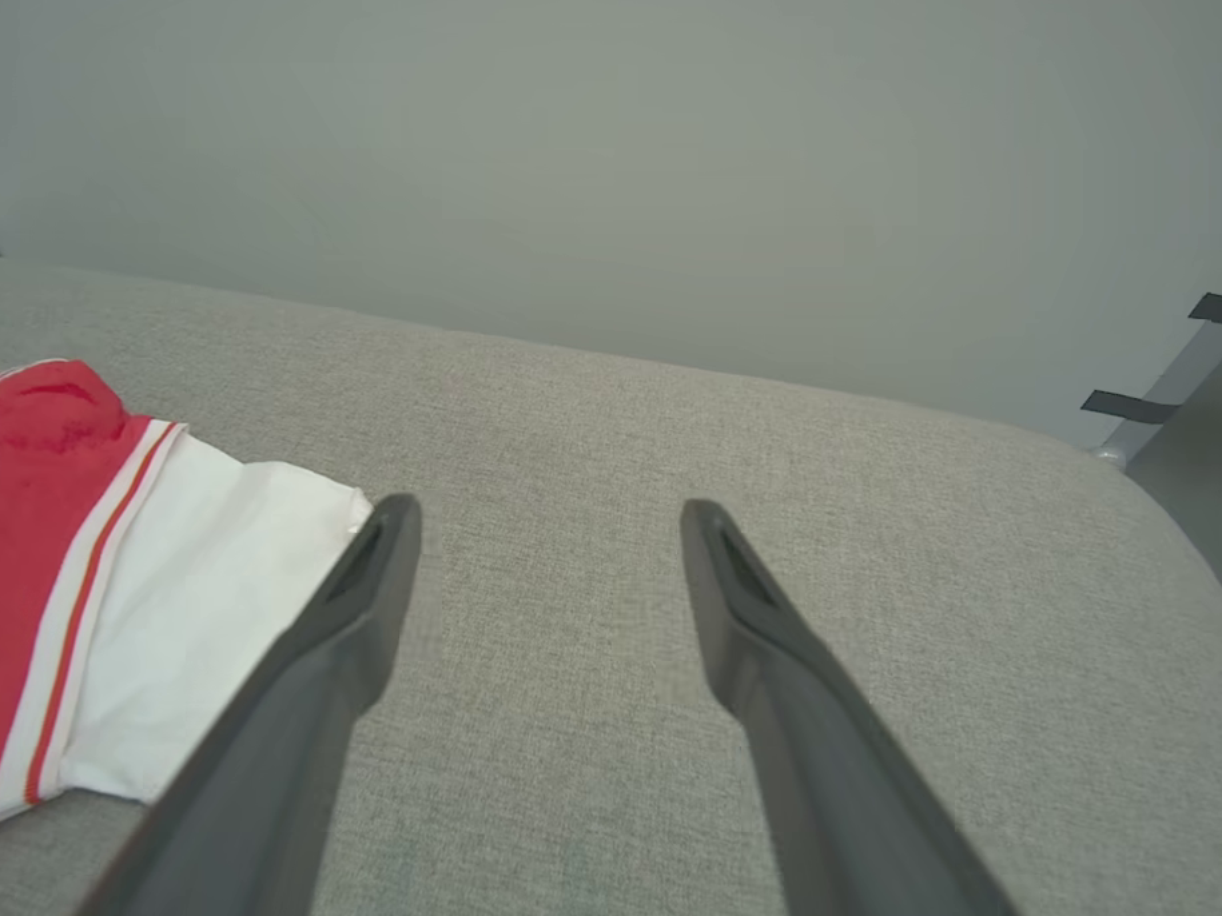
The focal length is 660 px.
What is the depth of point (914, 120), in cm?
41.6
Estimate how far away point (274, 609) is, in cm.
23.0
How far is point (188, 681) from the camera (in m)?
0.208
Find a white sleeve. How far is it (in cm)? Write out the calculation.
Location: (239, 533)
Endpoints: (103, 792), (280, 462)
Apparent size = sqrt((280 - 103)^2 + (792 - 462)^2) = 374 px
True size: about 13.4 cm
Depth = focal length * true size / apparent size = 660 * 13.4 / 374 = 23.6 cm
